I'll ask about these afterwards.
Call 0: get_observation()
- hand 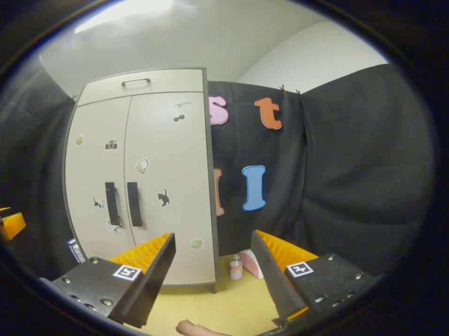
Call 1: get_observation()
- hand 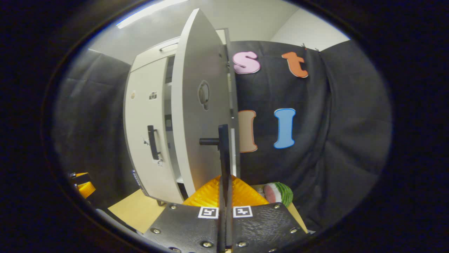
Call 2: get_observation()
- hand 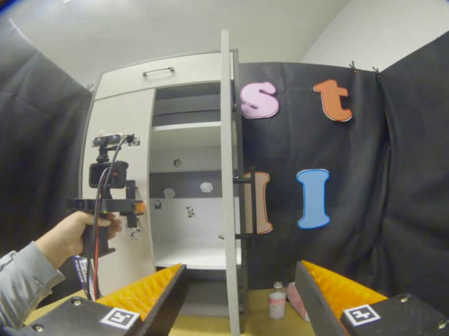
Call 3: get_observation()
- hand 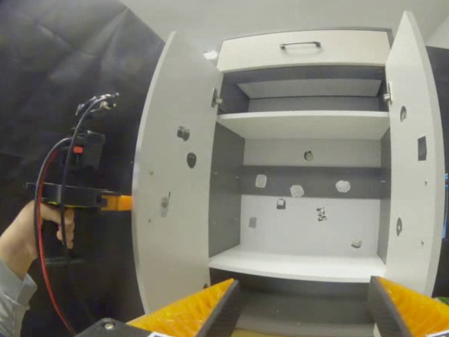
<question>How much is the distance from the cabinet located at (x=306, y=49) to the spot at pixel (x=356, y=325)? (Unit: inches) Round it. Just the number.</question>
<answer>37</answer>
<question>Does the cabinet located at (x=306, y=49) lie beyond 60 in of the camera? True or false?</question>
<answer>false</answer>
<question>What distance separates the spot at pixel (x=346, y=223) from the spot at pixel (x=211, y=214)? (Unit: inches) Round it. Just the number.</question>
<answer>18</answer>
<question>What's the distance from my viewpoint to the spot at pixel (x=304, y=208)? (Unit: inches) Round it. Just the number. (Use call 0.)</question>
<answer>38</answer>
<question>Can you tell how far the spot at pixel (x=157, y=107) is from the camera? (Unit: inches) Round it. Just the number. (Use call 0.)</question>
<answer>18</answer>
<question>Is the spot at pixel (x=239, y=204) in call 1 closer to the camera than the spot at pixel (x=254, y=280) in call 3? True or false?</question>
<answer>true</answer>
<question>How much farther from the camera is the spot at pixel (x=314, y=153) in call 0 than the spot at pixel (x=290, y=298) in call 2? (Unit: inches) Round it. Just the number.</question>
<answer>11</answer>
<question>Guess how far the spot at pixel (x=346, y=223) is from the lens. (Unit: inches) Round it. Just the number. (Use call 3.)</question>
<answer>30</answer>
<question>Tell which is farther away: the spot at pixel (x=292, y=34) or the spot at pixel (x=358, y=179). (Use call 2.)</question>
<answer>spot at pixel (x=292, y=34)</answer>
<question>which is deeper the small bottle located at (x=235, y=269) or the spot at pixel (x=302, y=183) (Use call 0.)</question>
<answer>spot at pixel (x=302, y=183)</answer>
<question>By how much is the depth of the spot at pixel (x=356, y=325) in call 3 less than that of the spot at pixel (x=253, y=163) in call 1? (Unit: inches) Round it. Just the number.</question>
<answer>9</answer>
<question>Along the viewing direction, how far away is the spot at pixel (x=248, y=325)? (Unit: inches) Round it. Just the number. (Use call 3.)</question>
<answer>24</answer>
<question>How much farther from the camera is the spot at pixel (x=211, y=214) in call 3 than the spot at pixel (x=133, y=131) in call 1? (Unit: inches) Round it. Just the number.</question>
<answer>13</answer>
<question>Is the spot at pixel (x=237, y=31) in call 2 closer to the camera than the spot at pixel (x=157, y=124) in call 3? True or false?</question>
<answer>false</answer>
